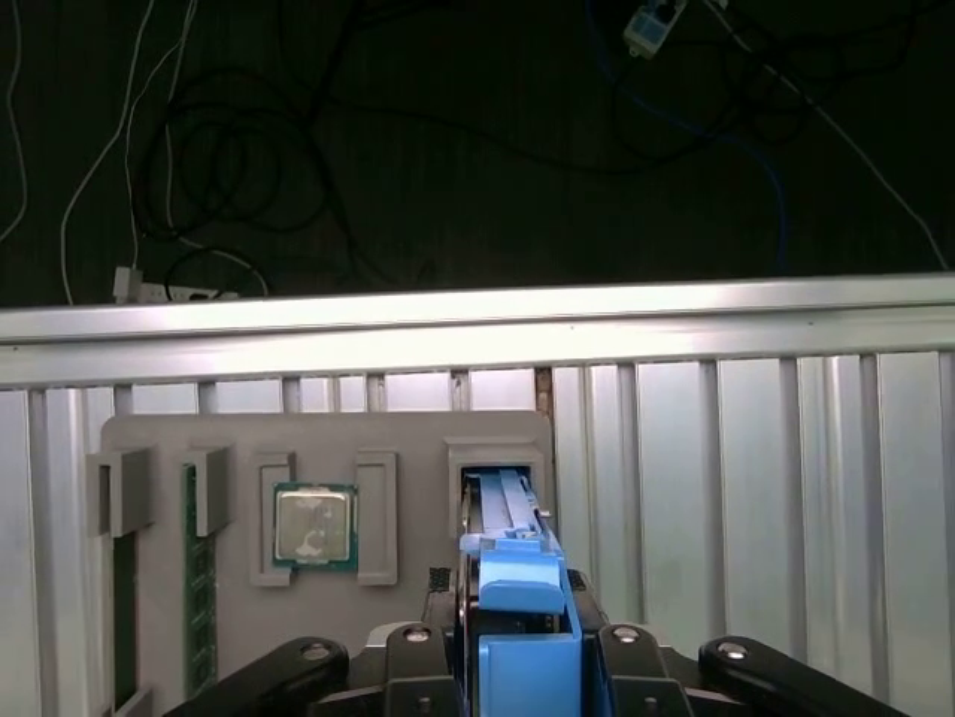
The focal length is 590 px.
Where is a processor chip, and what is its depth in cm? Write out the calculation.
Position in the image: (315, 526)
Endpoints: (273, 525), (354, 525)
Size in pixels = 354 - 273 = 81 px
Real size ~ 3.5 cm
Depth = focal length * real size / size in pixels = 590 * 3.5 / 81 = 25.5 cm
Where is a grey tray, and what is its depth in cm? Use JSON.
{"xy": [166, 439], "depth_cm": 26.9}
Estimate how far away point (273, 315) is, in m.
0.279
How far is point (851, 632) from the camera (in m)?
0.287
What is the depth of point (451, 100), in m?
1.111
